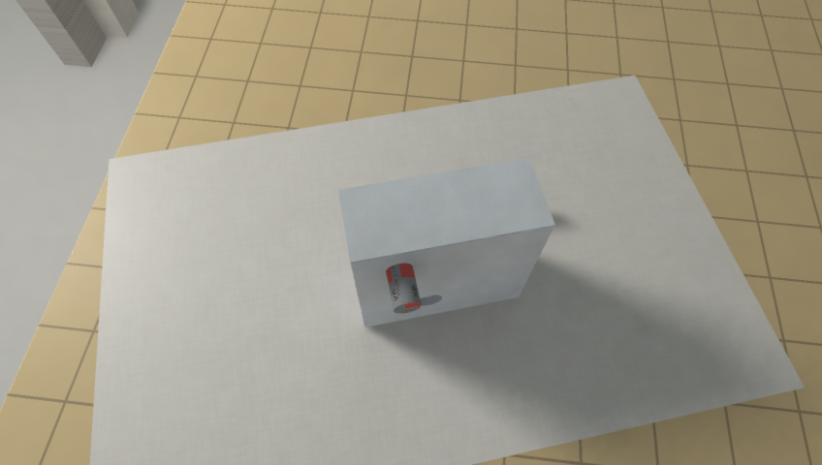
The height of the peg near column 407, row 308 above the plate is 0.9 inches.
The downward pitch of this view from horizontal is 62°.
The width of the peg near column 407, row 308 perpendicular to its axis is 0.6 inches.
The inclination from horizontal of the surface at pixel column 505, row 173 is 0°.
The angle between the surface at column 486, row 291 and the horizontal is 90°.
